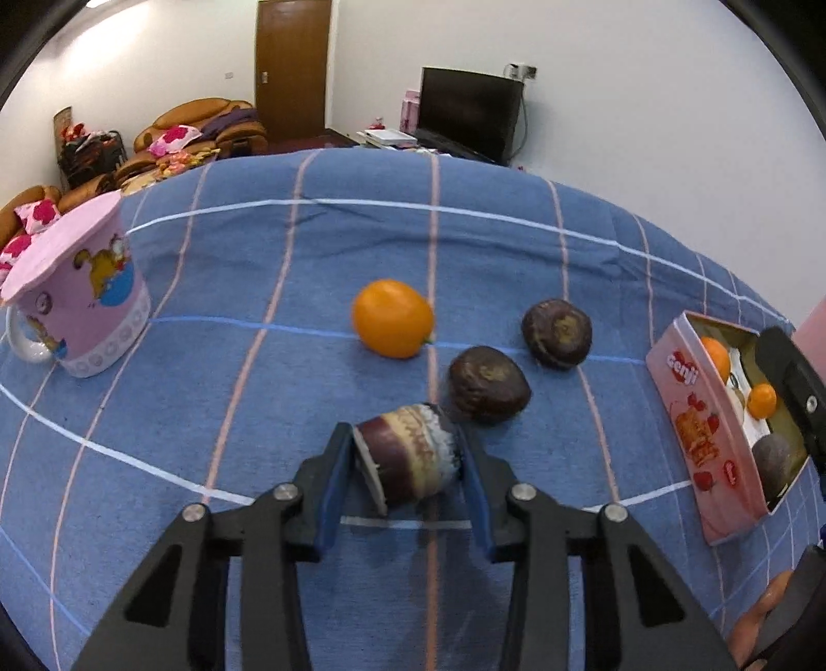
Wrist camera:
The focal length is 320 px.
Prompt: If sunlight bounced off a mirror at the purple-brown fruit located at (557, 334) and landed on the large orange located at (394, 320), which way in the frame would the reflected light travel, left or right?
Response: Left

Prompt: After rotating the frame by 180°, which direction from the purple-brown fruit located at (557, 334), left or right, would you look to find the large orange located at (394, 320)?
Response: Right

